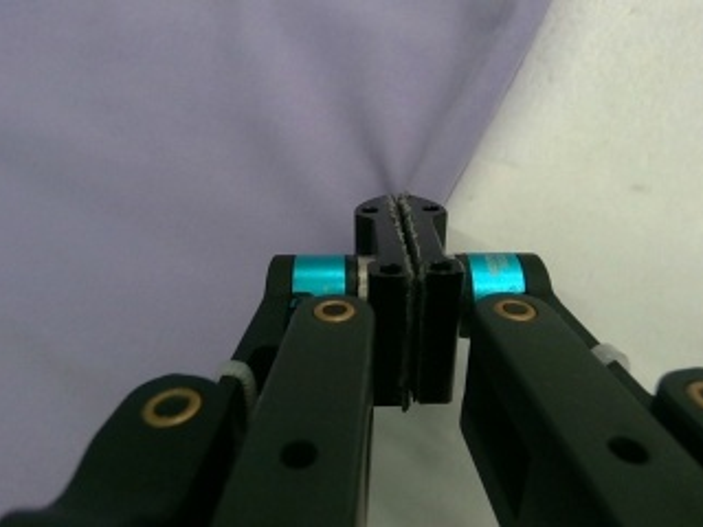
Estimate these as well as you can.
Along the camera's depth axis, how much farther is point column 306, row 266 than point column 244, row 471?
4.2 cm
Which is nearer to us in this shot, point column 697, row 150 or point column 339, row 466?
point column 339, row 466
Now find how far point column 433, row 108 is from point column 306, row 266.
6.8 cm
